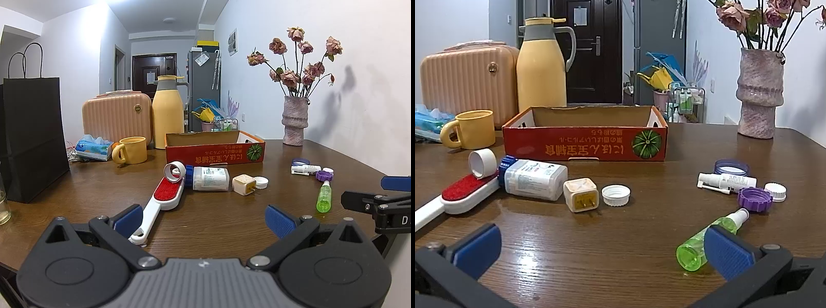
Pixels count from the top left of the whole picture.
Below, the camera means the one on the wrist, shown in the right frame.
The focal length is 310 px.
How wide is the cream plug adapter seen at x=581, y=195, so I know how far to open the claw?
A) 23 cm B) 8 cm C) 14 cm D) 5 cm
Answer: D) 5 cm
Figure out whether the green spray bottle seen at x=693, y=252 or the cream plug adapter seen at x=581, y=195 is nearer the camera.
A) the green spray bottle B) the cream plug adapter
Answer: A) the green spray bottle
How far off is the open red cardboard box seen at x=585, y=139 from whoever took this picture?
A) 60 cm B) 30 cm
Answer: A) 60 cm
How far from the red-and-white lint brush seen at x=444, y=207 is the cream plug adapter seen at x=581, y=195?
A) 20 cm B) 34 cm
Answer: A) 20 cm
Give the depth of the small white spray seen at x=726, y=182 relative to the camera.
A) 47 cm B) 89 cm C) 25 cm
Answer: A) 47 cm
